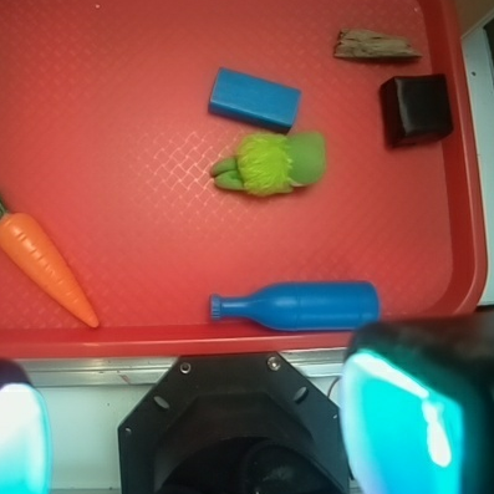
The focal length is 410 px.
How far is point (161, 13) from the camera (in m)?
0.331
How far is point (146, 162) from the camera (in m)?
0.319
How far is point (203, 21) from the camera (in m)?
0.331
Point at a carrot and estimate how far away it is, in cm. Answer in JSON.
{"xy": [39, 256], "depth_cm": 29.7}
